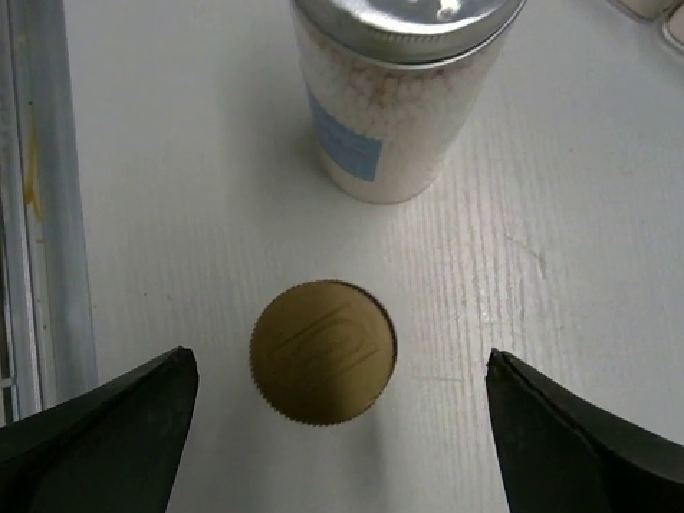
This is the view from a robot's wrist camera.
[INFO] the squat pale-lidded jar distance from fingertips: 8 centimetres.
